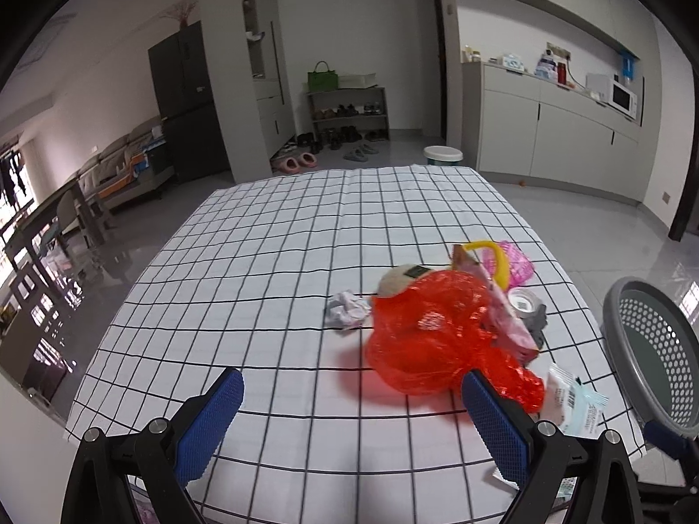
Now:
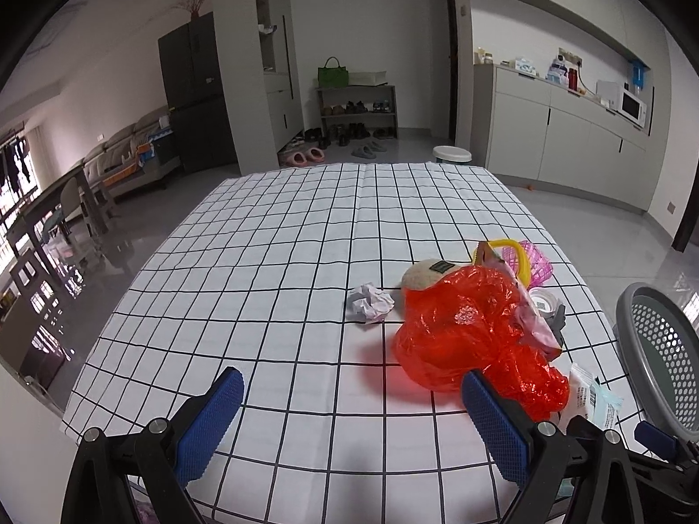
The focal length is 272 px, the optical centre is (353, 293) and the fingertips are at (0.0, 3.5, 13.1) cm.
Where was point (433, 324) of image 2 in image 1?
[399, 330]
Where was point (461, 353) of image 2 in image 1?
[427, 357]
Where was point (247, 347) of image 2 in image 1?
[233, 355]
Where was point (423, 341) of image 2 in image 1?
[389, 347]
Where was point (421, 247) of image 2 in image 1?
[401, 252]
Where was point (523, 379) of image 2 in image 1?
[494, 382]
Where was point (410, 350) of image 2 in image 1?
[377, 356]
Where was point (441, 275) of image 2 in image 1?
[413, 280]
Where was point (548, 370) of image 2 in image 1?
[521, 372]
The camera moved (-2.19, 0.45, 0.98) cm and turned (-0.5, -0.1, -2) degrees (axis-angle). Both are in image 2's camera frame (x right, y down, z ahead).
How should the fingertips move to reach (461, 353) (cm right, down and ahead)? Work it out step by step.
Same point in image 1: (427, 357)
Lens distortion: too large to triangulate
Estimated depth ≈ 16.5 cm
Right of the camera ≈ 7.1 cm
Down from the camera ≈ 3.9 cm
From the fingertips = (right, down, depth) - fingertips = (7.1, 3.9, 16.5) - (0.0, 3.5, 13.1) = (7.1, 0.4, 3.4) cm
Between the fingers? no
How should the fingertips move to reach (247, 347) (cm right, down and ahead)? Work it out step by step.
Same point in image 1: (233, 355)
Lens distortion: too large to triangulate
Estimated depth ≈ 24.8 cm
Right of the camera ≈ -10.3 cm
Down from the camera ≈ 5.2 cm
From the fingertips = (right, down, depth) - fingertips = (-10.3, 5.2, 24.8) - (0.0, 3.5, 13.1) = (-10.3, 1.7, 11.7) cm
Between the fingers? no
